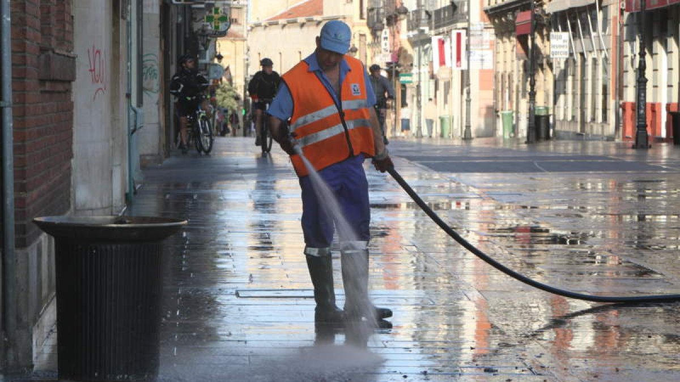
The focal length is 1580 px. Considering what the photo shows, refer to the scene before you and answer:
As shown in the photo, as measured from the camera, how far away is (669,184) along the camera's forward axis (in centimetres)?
2084

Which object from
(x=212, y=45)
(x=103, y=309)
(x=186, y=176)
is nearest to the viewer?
(x=103, y=309)

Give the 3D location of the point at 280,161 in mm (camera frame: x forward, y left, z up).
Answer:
(26172, 990, 497)

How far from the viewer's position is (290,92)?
28.4 feet

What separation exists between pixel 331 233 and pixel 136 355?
7.22 ft

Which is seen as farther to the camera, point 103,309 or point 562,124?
point 562,124

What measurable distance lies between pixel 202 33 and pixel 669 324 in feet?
139

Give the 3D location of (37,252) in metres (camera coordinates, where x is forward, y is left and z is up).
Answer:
(7.88, 1.51, -0.31)

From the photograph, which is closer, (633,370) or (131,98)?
(633,370)

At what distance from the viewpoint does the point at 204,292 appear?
9.68m

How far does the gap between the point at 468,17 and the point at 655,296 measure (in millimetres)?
57147

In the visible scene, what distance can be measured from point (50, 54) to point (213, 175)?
44.6 ft

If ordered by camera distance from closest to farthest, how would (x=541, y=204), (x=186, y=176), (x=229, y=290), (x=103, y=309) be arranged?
(x=103, y=309) < (x=229, y=290) < (x=541, y=204) < (x=186, y=176)

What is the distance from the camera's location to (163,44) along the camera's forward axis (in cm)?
2981

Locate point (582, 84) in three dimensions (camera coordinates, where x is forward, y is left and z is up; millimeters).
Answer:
(51969, -7984, 3503)

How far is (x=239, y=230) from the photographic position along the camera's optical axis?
13.9 meters

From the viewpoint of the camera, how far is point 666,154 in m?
31.0

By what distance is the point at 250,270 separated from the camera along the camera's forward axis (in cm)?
1088

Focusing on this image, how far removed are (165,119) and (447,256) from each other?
17.5 metres

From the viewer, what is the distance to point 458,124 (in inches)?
2926

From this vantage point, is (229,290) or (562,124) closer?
(229,290)

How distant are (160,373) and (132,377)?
1.11 ft

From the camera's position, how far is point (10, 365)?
712 centimetres
